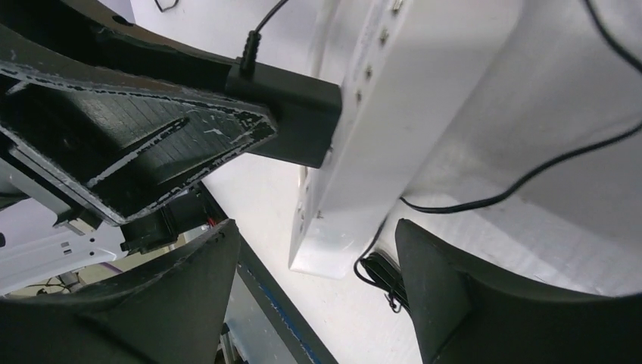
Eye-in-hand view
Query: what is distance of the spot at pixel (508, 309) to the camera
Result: 6.1 cm
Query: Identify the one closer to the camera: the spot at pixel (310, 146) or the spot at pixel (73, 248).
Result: The spot at pixel (310, 146)
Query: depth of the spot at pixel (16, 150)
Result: 12.2 cm
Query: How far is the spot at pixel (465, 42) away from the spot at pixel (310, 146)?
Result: 7.6 cm
